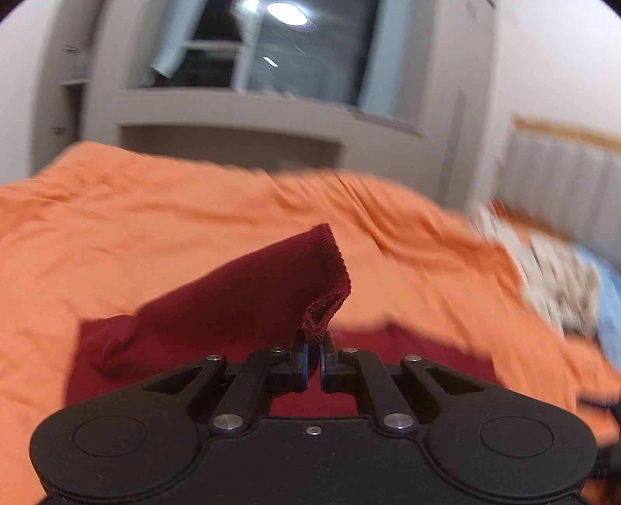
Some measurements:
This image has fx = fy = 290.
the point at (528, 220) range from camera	105.0 centimeters
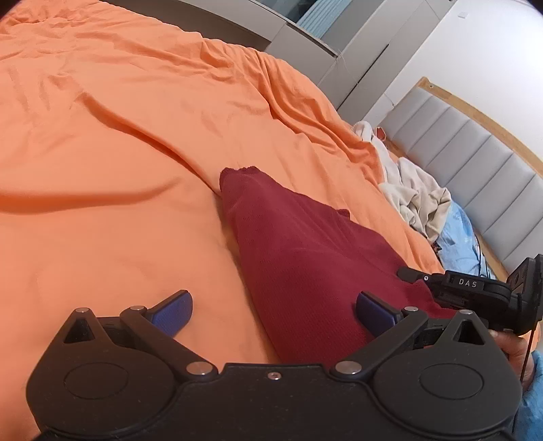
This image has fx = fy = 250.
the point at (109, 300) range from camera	12.3 centimeters
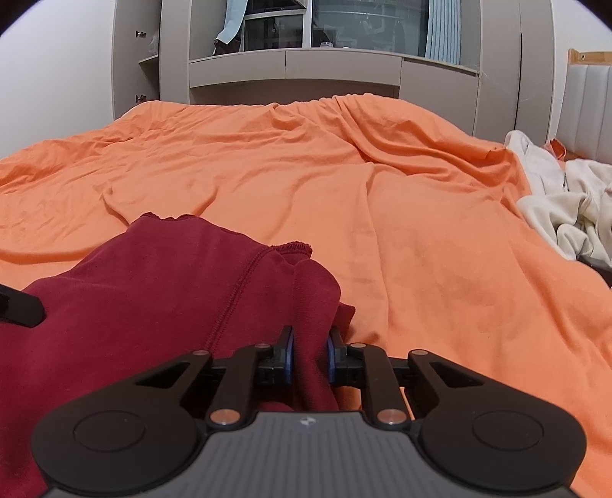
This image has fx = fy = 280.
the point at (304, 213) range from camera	34.7 centimeters
